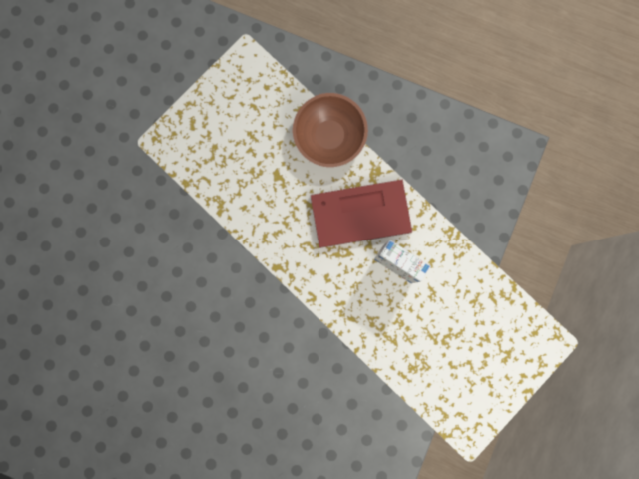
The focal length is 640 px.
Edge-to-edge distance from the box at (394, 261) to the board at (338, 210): 12 mm
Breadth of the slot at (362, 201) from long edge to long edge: 23 mm
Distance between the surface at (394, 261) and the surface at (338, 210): 131 mm
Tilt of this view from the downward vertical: 6°
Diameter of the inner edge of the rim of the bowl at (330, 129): 98 mm
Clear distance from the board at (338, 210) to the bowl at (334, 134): 34 mm
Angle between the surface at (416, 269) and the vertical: 89°
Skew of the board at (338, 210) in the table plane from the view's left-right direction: 10°
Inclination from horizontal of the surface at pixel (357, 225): 0°
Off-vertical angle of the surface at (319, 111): 53°
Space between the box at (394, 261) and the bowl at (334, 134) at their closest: 126 mm
